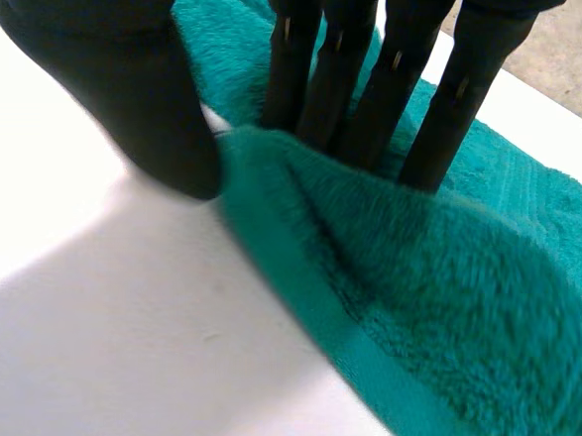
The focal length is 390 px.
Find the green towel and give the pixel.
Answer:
[452, 303]

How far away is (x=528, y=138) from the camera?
1.103 ft

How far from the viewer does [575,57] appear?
1.679ft

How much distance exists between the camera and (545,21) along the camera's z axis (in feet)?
1.67

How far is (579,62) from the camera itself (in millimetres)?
512

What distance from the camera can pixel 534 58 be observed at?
533 millimetres

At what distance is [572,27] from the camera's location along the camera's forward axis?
499mm
